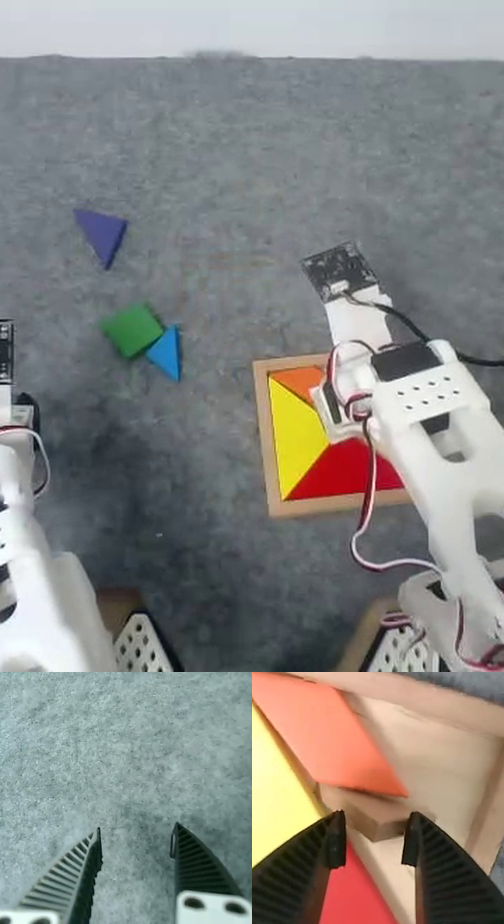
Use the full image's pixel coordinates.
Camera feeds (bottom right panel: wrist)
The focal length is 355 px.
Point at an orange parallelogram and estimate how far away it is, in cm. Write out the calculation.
Position in the image: (318, 730)
Endpoints: (293, 752), (350, 708)
Span in pixels = sqrt((350 - 293)^2 + (752 - 708)^2) = 72 px
Actual span: about 2.6 cm
Depth = focal length * actual span / span in pixels = 355 * 2.6 / 72 = 12.8 cm
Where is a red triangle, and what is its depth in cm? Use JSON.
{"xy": [358, 910], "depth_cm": 14.4}
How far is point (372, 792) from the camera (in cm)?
13.5
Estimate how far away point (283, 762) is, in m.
0.132
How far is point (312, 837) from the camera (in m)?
0.113
